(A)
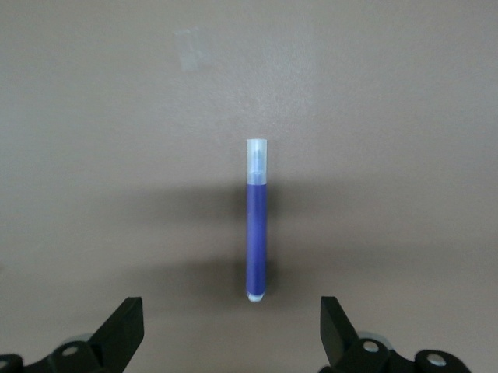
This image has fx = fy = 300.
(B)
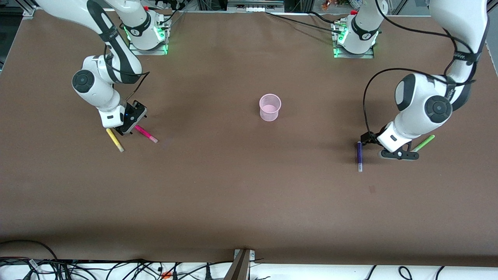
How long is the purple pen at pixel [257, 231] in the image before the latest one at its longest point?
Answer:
Measured along its longest side, the purple pen at pixel [257, 231] in the image before the latest one is about 0.133 m.
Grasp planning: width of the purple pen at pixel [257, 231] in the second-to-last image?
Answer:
The purple pen at pixel [257, 231] in the second-to-last image measures 0.016 m across.
